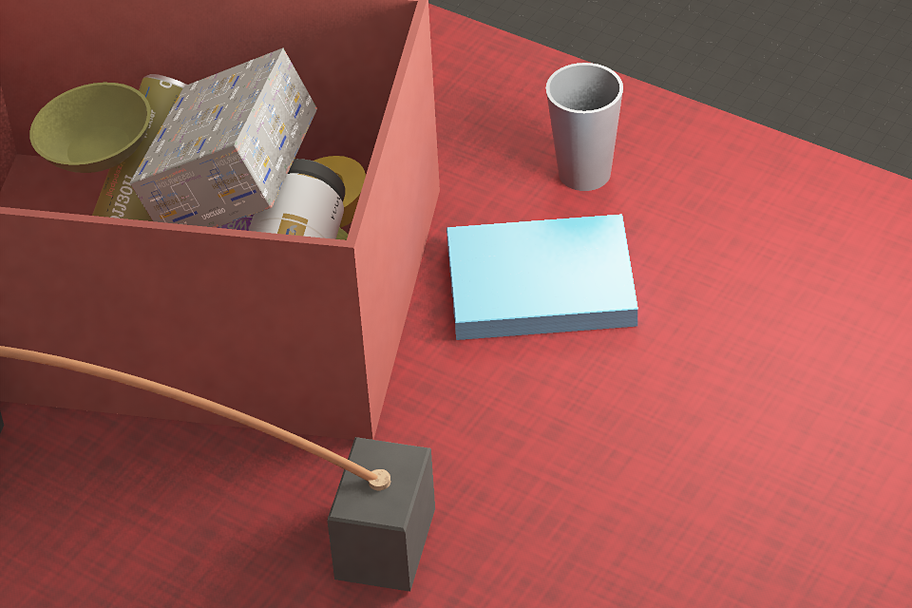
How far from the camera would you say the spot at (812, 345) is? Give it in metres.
1.99

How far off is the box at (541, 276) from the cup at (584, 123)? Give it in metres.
0.14

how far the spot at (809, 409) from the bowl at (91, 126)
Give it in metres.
0.64

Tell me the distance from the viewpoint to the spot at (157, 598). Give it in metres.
1.83

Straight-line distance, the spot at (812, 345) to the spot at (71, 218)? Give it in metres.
0.62

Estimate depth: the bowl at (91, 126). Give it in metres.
2.00

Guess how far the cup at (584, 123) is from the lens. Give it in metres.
2.06

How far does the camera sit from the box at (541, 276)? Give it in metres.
2.03

